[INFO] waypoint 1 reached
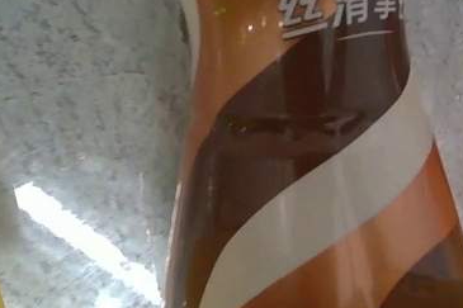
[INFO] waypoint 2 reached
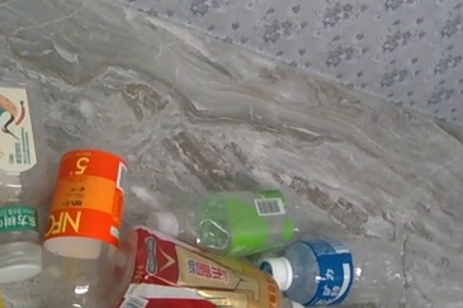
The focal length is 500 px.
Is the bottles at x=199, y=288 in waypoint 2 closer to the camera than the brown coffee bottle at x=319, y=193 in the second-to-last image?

no

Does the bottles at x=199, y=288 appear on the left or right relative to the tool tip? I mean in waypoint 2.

left

